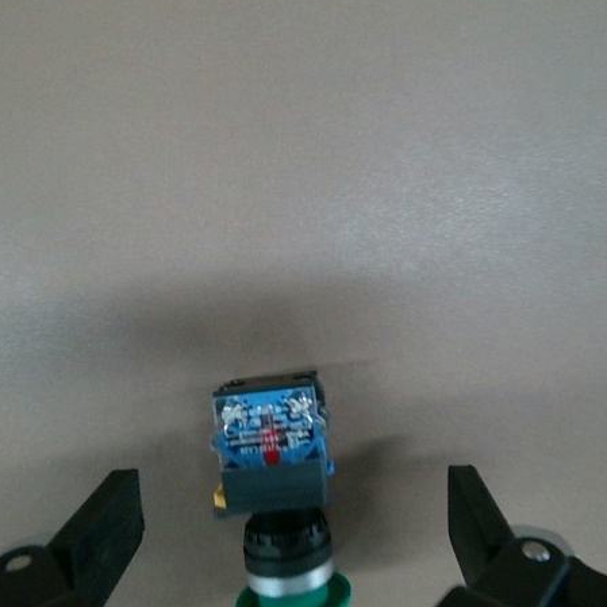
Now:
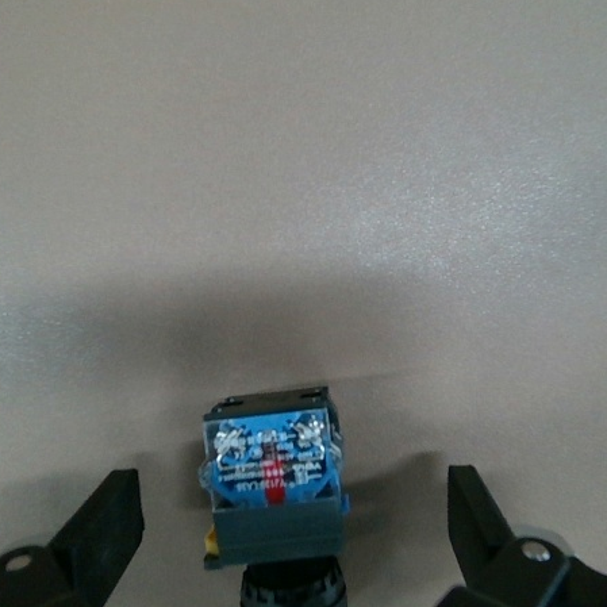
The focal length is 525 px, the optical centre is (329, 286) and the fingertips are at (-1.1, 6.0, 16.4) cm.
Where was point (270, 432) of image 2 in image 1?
[267, 406]
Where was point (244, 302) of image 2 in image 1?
[245, 299]
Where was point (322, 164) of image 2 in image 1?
[311, 182]
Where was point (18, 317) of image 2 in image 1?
[54, 312]
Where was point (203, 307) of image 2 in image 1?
[211, 304]
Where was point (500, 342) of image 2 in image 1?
[463, 333]
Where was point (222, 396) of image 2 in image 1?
[227, 379]
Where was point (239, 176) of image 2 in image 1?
[241, 192]
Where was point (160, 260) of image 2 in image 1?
[174, 264]
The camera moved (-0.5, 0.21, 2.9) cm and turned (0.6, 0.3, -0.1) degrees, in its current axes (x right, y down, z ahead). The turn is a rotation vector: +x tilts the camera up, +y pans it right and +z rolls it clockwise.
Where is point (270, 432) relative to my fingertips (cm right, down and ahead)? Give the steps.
Same point in image 1: (267, 406)
Lens distortion: small
With the camera's turn undone = (267, 406) rotated by (-0.6, -0.3, 0.1) degrees = (264, 412)
Parallax in y = 412 - 432 = -20 px
Pixels from centre = 412 - 286 = 126 px
Depth = (focal length × move down - pixels from centre × move ahead) / parallax = (525 × 0.21 - 126 × 2.9) / (-20) = (110.25 - 365.4) / (-20) = -255.15 / (-20) = 12.8 cm
Right of the camera = (x - centre x) × depth / focal length = (270 - 329) × 12.8 / 525 = -1.4 cm
Down from the camera = (y - centre y) × depth / focal length = (432 - 286) × 12.8 / 525 = 3.6 cm
From the fingertips = (right, down, depth) - fingertips = (-1.4, 3.6, 12.8) - (-1.1, 6.0, 16.4) = (-0.3, -2.4, -3.6) cm
Would closing now pinch that exact spot? no
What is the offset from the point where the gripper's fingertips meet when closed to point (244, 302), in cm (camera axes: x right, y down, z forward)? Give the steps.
Same point in image 1: (245, 299)
Lens distortion: small
With the camera's turn undone = (245, 299) rotated by (-0.6, -0.3, 0.1) degrees = (242, 304)
Parallax in x = 242 - 244 = -2 px, too small to triangulate
Depth by eye ≈ 16.0 cm
Right of the camera = (x - centre x) × depth / focal length = (244 - 329) × 16.0 / 525 = -2.6 cm
Down from the camera = (y - centre y) × depth / focal length = (302 - 286) × 16.0 / 525 = 0.5 cm
From the fingertips = (right, down, depth) - fingertips = (-2.6, 0.5, 16.0) - (-1.1, 6.0, 16.4) = (-1.5, -5.5, -0.4) cm
Would closing now pinch that exact spot? no
